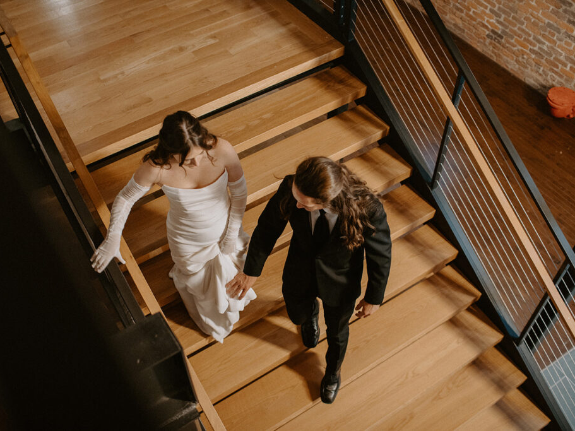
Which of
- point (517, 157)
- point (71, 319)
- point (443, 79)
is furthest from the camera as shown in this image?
point (443, 79)

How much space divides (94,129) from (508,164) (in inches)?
169

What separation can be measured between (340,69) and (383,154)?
0.65m

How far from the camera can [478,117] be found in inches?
225

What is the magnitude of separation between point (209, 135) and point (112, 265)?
688mm

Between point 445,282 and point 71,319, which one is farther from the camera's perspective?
point 445,282

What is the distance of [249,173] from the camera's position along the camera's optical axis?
2.98m

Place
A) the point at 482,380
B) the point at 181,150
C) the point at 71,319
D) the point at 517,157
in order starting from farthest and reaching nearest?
the point at 482,380, the point at 517,157, the point at 181,150, the point at 71,319

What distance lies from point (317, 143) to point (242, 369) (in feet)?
4.75

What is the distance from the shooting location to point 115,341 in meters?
0.36

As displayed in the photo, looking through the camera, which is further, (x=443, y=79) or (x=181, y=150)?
(x=443, y=79)

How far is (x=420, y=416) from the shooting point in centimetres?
303

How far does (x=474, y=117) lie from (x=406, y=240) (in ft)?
10.2

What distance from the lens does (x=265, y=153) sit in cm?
310

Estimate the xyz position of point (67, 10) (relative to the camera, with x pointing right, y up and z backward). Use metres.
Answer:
(-1.65, 1.54, -3.65)

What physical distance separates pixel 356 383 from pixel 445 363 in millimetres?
587

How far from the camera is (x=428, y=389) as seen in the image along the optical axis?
2.97 m

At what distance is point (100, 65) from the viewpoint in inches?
127

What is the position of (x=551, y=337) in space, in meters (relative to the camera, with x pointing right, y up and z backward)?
(2.08, -0.96, -3.92)

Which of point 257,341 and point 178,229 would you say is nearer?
point 178,229

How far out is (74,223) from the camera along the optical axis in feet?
6.35

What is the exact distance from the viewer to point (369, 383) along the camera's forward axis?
2929mm

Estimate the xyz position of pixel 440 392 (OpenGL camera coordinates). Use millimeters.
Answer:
(965, -1117, -3135)
